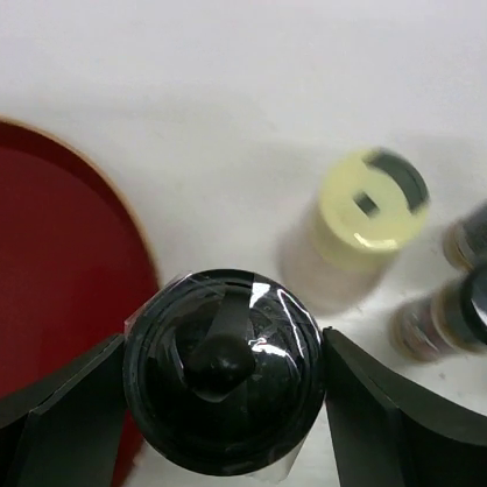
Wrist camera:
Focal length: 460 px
| nearer jaws the glossy black-capped bottle at 221,379 vs the cream-capped jar at 361,216 | the glossy black-capped bottle |
